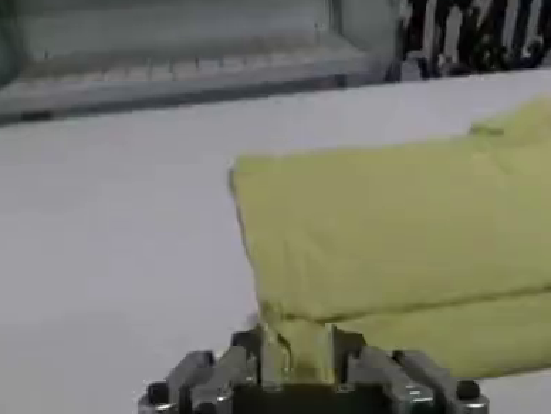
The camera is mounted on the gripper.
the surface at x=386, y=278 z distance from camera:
315mm
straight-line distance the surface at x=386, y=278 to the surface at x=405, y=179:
150mm
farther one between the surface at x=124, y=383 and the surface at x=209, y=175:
the surface at x=209, y=175
